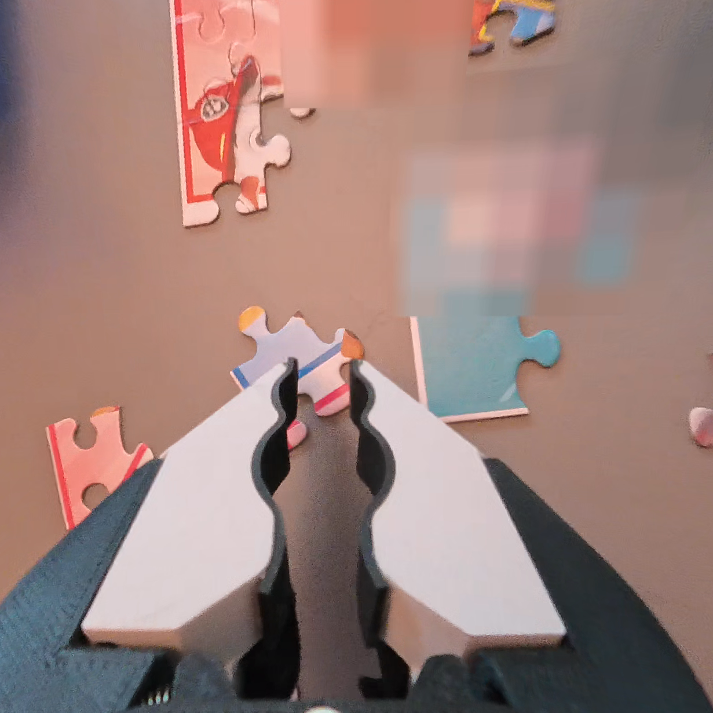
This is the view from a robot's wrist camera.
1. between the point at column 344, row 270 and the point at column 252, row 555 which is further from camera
the point at column 344, row 270
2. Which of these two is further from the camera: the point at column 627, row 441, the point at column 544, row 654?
the point at column 627, row 441
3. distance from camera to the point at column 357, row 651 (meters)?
0.142 meters
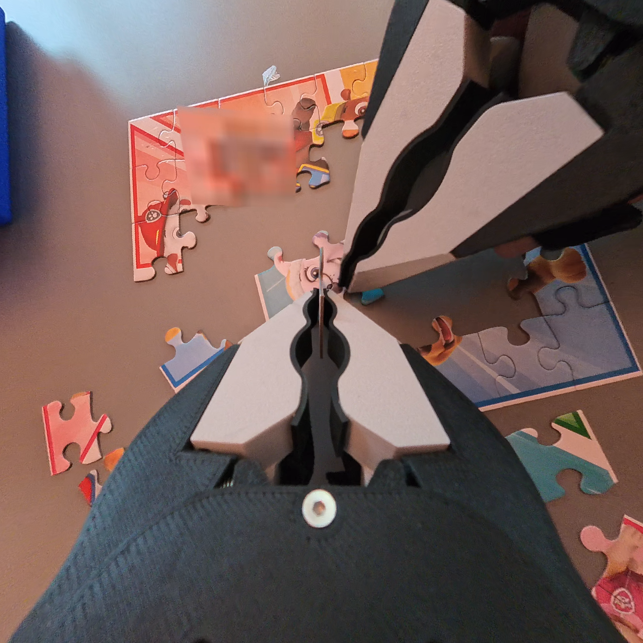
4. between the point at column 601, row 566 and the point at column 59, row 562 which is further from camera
the point at column 59, row 562
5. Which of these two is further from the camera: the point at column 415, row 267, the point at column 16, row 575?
the point at column 16, row 575
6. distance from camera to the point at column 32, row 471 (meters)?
0.161 meters
